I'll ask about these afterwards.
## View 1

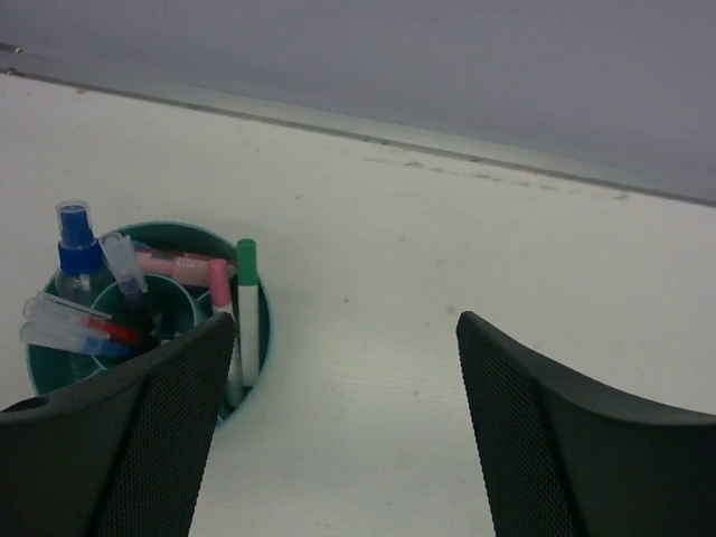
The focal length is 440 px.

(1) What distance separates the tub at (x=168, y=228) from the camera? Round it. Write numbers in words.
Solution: thirty centimetres
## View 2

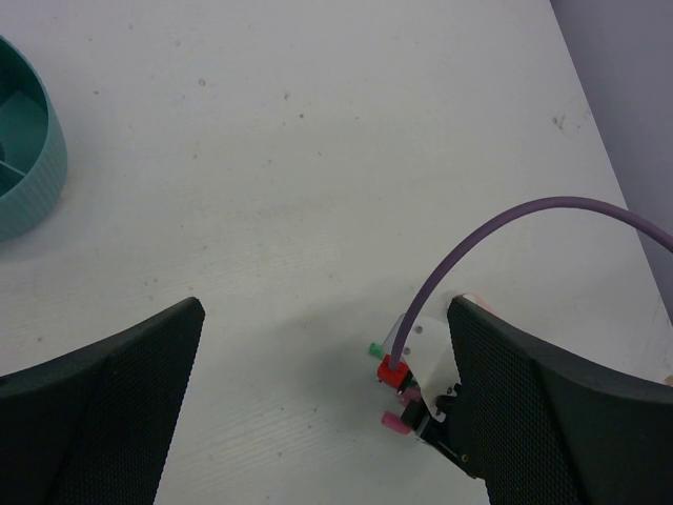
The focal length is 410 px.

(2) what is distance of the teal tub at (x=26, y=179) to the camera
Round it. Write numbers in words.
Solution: twenty-six centimetres
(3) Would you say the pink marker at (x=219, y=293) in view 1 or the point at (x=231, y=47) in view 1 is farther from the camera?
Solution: the point at (x=231, y=47) in view 1
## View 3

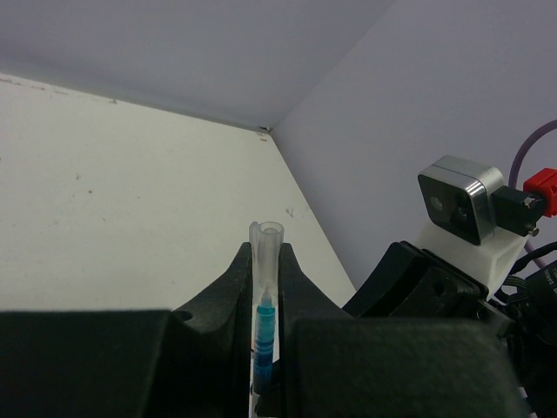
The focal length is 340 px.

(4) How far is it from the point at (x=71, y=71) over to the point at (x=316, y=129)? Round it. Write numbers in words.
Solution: fifty-eight centimetres
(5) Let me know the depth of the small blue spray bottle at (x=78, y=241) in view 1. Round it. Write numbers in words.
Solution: twenty-six centimetres
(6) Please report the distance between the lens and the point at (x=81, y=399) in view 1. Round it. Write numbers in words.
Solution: eight centimetres
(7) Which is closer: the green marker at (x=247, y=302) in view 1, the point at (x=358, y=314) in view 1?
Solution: the green marker at (x=247, y=302) in view 1
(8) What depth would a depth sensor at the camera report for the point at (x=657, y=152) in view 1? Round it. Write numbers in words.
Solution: forty-seven centimetres
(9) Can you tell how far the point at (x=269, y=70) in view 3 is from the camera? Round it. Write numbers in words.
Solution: eighty centimetres
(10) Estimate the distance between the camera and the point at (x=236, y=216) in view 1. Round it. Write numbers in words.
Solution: forty centimetres
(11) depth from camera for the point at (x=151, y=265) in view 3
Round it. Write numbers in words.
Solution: forty-eight centimetres
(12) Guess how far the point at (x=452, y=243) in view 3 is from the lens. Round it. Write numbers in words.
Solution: twenty centimetres
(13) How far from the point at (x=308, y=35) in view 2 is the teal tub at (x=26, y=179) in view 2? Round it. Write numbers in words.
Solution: thirty-five centimetres
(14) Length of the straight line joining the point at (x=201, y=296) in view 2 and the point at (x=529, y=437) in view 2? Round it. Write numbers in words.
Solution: thirty-three centimetres
